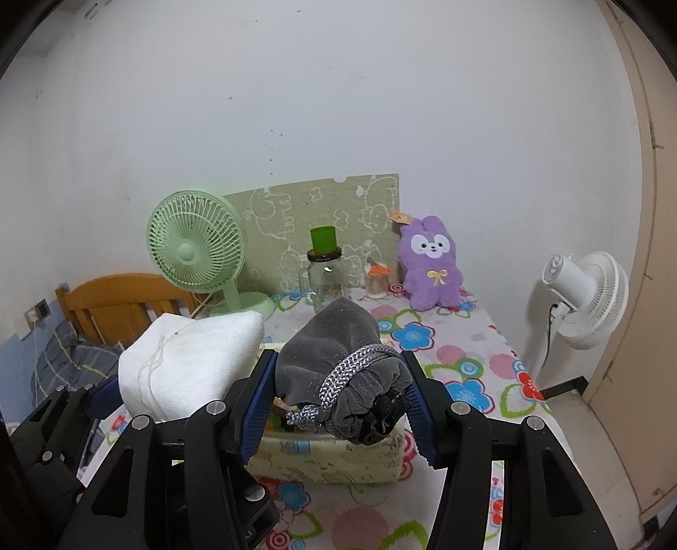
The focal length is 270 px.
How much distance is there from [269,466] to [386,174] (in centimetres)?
59.9

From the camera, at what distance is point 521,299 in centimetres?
69.3

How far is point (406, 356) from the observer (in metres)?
0.10

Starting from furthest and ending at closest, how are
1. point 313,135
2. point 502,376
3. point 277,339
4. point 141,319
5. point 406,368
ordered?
1. point 141,319
2. point 313,135
3. point 277,339
4. point 502,376
5. point 406,368

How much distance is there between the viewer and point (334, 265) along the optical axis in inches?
21.13

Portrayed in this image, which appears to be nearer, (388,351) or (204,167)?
(388,351)

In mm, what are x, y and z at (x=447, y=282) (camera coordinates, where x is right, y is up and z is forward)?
(230, -15, 529)

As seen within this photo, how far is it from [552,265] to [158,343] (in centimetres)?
79.2

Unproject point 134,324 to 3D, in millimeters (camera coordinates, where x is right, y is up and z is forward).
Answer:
(-749, -171, 751)

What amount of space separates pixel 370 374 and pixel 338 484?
24.4 cm

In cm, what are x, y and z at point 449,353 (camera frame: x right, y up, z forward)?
(18.9, -13.2, 41.2)

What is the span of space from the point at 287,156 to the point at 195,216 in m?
0.28

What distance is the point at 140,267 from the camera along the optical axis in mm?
690

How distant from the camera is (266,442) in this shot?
0.20 meters

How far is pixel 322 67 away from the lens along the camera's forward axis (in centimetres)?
48.3

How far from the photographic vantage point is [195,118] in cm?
52.8

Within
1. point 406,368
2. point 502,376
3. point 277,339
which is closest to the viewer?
point 406,368

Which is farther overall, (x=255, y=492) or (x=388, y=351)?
(x=388, y=351)

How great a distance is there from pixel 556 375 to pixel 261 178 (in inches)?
55.37

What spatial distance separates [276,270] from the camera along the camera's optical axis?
69.0 centimetres

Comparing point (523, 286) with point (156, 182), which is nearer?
point (156, 182)

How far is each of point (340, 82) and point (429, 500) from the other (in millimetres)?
754

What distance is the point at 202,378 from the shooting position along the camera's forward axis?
0.10 m
